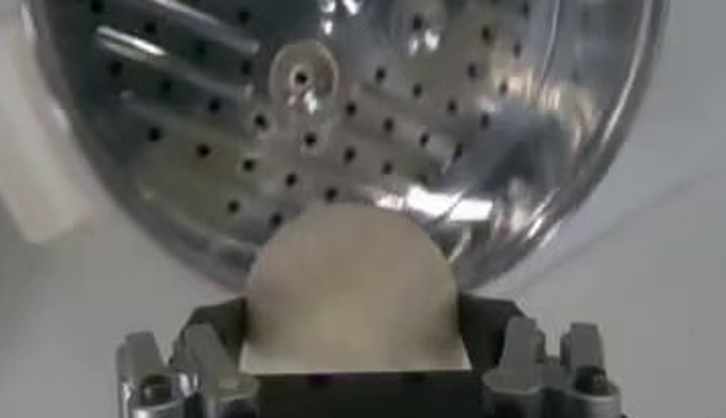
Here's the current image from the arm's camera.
### depth from camera for point (325, 181)
35.7 cm

### Give the depth of point (678, 153) relative to the camera.
67.9 cm

### What's the camera depth reading for point (368, 35)?
34.7 cm

### Tell me the distance from the viewpoint to point (591, 126).
35.2 cm

### quick check: point (323, 321) or point (270, 145) closer to cam?
Point (323, 321)

### What distance is point (9, 246) from the camera at?
43.7 cm

